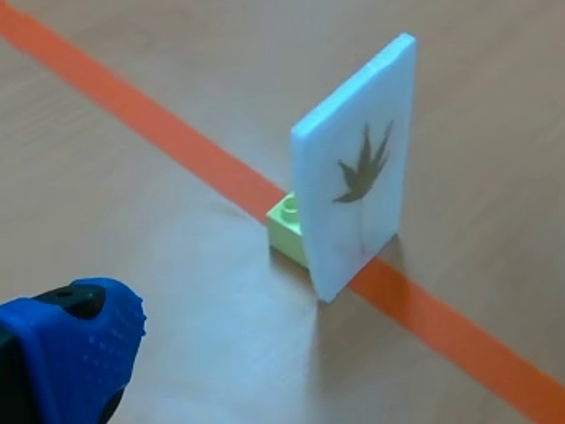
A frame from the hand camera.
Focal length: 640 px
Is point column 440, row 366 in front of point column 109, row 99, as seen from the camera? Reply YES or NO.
YES.
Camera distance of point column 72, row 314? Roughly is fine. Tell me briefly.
I'd say 0.10 m.
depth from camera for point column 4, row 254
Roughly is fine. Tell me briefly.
I'd estimate 0.27 m.
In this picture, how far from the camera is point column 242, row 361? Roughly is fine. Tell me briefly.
The camera is 0.23 m from point column 242, row 361.
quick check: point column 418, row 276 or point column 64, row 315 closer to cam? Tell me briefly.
Point column 64, row 315 is closest.
